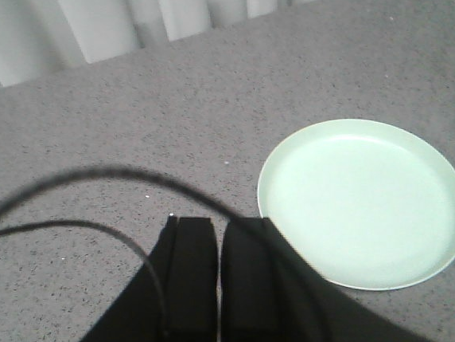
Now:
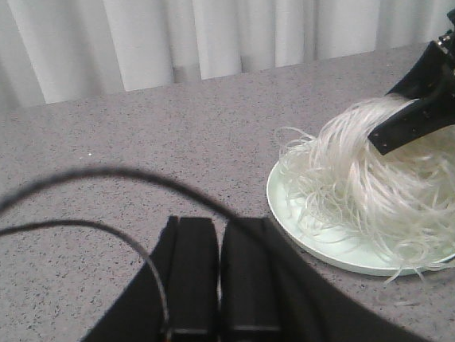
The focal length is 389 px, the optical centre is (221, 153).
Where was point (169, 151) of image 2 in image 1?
[149, 146]
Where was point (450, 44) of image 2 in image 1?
moved
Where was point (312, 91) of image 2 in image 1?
[290, 53]
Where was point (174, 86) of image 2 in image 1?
[141, 53]
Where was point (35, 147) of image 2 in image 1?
[5, 151]
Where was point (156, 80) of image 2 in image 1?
[119, 47]
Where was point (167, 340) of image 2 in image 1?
on the gripper
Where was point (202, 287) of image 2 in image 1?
on the gripper
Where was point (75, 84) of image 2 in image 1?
[29, 61]
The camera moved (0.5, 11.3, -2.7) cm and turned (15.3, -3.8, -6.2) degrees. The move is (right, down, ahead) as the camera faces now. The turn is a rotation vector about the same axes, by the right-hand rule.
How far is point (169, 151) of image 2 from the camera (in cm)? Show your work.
Same point in image 1: (149, 146)
Lens distortion: small
Corrected for the turn = (149, 146) rotated by (-15.3, 3.8, 6.2) degrees = (169, 245)
Shift in y = 245 − 151 = 94 px
Pixels from centre = 245 − 153 = 92 px
Depth = (focal length × move down − pixels from centre × move ahead) ÷ shift = (389 × 11.3 − 92 × (-2.7)) ÷ 94 = (4395.7 − (-248.4)) ÷ 94 = 4644.1 ÷ 94 = 49.4 cm
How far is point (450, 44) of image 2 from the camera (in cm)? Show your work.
Same point in image 1: it moved, so can't triangulate
Depth ≈ 26.9 cm
